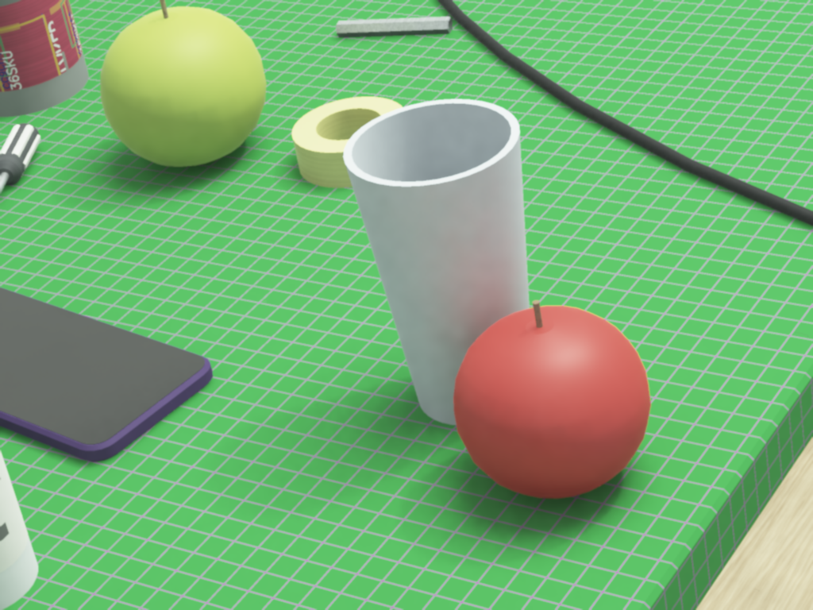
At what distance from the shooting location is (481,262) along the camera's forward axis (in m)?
0.773

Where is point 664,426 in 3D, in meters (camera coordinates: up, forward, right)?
(-0.046, 0.795, 0.097)

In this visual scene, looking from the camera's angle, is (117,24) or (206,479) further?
(117,24)

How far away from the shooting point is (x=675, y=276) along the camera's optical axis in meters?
0.883

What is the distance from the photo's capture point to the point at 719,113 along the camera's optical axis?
0.996m

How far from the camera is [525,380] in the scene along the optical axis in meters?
0.733

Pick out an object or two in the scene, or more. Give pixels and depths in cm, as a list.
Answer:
- cup [443, 230]: 76.1 cm

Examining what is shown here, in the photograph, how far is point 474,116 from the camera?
0.799 meters

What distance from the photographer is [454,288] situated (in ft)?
2.549

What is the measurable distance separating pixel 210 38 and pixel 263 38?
15.6 cm

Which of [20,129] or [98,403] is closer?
[98,403]

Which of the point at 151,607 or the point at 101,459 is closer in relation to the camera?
the point at 151,607

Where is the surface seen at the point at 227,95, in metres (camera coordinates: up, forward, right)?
(0.099, 1.000, -0.084)

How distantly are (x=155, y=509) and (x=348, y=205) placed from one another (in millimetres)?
226

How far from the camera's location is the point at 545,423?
2.394ft

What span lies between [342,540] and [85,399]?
0.150 m

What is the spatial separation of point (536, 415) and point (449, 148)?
0.423 ft

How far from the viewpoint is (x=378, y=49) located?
1.119 metres
